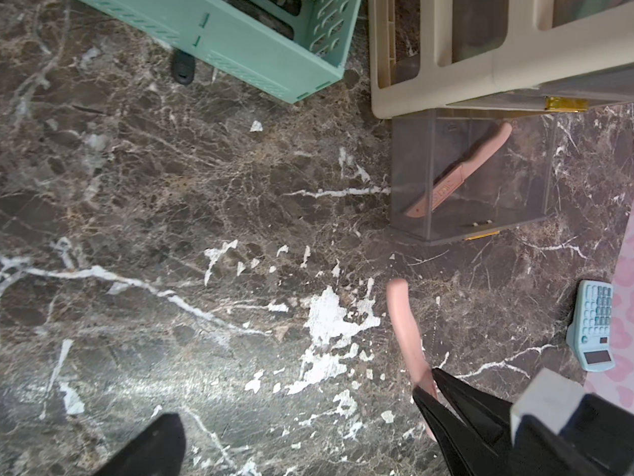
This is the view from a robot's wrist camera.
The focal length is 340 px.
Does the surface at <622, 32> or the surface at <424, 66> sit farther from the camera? the surface at <424, 66>
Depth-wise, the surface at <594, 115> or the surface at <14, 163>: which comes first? the surface at <14, 163>
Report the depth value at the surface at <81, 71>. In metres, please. 0.237m
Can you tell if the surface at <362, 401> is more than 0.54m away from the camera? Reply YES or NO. NO
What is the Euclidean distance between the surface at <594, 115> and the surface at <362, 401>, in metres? 0.546m
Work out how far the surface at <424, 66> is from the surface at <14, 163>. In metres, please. 0.283m
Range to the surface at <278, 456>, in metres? 0.344m
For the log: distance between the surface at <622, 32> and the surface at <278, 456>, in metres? 0.396m
